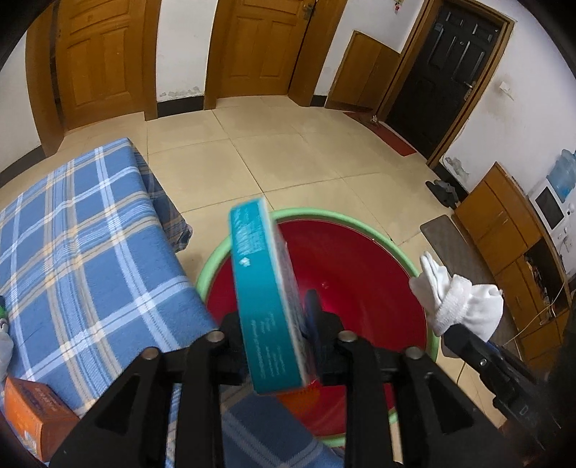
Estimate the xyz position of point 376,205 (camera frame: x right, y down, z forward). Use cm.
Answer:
(51.6, -18.3, 116.8)

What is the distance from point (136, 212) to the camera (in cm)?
16.9

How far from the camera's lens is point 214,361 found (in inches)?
2.66

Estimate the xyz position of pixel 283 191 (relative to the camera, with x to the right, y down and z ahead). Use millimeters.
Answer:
(-9, -225, 1051)

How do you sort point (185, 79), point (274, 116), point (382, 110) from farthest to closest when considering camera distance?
point (382, 110)
point (274, 116)
point (185, 79)

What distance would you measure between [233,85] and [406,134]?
74.34 inches

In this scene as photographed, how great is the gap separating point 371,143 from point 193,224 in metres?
1.587

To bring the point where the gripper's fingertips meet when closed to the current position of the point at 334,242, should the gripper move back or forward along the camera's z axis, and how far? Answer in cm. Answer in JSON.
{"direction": "forward", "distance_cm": 13.8}

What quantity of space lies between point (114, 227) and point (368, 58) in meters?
2.368

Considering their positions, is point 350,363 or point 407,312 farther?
point 407,312

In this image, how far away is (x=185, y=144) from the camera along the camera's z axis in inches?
43.53

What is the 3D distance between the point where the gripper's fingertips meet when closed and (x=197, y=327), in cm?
6.4

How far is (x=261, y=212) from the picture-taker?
0.112 m

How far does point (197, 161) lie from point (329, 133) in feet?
3.409

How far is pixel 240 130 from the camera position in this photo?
1299 millimetres

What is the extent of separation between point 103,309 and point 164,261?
0.065 m

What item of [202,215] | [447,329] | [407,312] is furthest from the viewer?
[202,215]

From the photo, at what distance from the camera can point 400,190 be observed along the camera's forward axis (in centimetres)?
134.3

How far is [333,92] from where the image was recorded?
1.774 metres

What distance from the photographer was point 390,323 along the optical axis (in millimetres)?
251

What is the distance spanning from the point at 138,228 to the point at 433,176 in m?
2.261

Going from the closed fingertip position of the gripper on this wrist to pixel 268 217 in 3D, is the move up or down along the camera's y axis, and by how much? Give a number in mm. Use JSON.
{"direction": "up", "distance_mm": 45}

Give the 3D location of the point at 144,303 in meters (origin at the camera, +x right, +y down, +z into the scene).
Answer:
(-0.101, 0.047, 0.130)

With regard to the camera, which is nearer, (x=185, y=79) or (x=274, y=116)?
(x=185, y=79)

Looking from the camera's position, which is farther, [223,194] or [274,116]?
[274,116]

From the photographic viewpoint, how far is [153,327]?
4.80 inches

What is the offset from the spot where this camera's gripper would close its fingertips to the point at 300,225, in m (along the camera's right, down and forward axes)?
(0.016, -0.048, 0.114)
